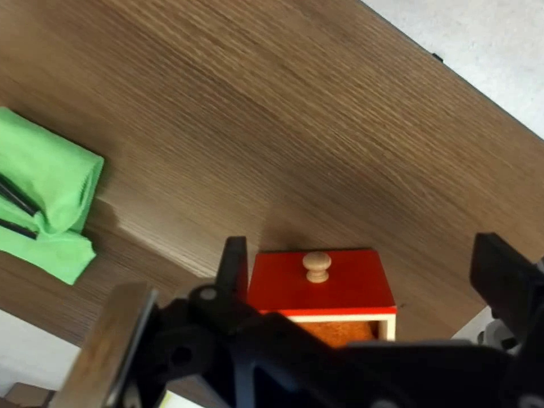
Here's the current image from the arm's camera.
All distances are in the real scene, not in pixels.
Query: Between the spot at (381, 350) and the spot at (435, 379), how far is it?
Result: Approx. 0.013 m.
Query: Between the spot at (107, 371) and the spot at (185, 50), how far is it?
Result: Approx. 0.298 m.
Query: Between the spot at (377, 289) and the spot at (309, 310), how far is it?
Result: Approx. 0.057 m.
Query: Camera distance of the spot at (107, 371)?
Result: Approx. 0.087 m.
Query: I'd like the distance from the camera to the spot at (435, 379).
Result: Approx. 0.084 m.
